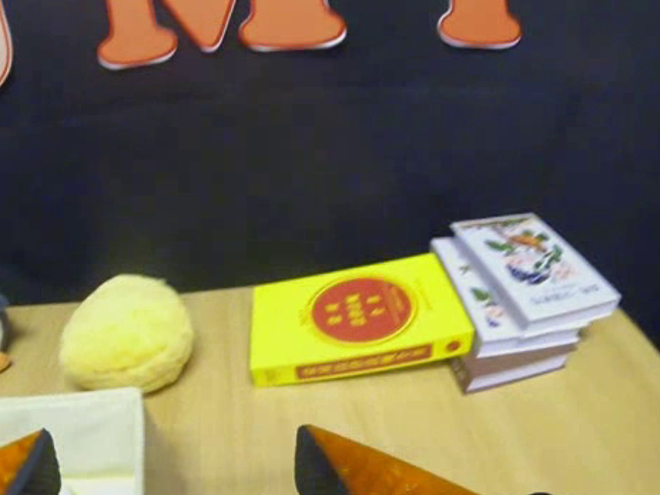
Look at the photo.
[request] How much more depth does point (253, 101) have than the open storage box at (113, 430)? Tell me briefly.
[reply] Roughly 12.3 inches.
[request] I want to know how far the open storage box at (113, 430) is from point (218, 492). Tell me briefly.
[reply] Just about 5.4 inches.
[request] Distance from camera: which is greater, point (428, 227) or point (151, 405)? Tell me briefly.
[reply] Point (428, 227) is farther.
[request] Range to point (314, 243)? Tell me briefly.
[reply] Roughly 29.9 inches from the viewpoint.
